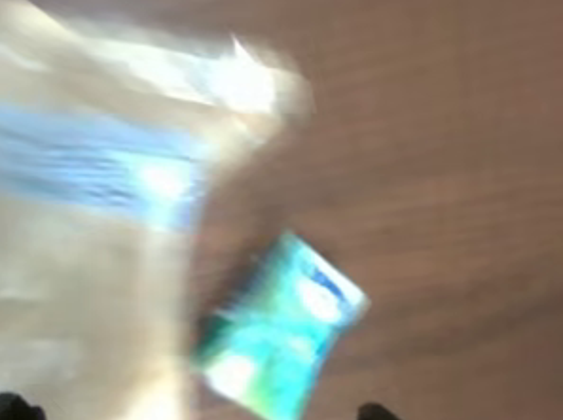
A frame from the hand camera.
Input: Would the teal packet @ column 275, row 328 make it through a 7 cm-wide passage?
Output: yes
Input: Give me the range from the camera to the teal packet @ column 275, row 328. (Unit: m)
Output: ~0.279 m
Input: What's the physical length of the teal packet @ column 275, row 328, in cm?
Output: ~7.7 cm
